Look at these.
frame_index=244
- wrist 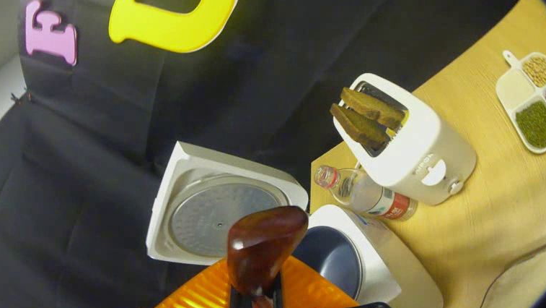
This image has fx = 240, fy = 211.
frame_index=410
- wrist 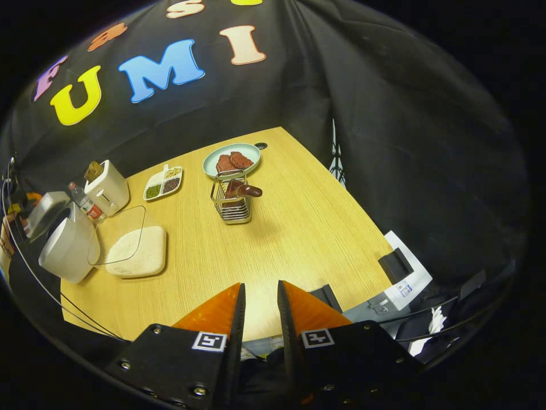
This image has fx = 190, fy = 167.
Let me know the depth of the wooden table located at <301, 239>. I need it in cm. 35.8 centimetres
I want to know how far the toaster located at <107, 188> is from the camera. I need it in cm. 41.1 centimetres
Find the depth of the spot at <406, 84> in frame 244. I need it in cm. 44.5 centimetres
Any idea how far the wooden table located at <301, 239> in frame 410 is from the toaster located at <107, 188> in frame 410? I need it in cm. 62.0 centimetres
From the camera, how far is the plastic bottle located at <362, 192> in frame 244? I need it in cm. 29.3 centimetres
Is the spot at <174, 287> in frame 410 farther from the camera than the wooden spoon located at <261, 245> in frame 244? yes
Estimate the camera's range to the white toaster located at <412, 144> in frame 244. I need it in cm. 23.4 centimetres
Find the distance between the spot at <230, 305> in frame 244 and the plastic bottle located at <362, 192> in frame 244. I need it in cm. 25.6 centimetres
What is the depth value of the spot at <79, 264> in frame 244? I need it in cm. 56.6 centimetres
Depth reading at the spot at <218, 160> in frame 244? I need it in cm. 26.3 centimetres
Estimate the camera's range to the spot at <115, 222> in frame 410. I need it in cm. 35.5 centimetres
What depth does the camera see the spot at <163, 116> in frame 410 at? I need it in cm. 59.6 centimetres
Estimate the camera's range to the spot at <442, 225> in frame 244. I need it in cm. 28.3 centimetres
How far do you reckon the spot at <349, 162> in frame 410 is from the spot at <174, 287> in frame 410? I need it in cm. 84.5 centimetres
